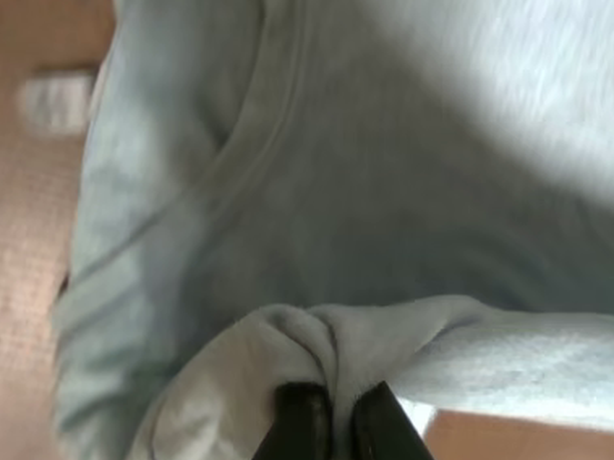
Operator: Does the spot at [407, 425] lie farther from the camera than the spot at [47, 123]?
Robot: no
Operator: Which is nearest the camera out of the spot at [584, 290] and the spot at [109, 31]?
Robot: the spot at [109, 31]
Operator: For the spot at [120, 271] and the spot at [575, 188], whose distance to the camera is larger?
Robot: the spot at [575, 188]
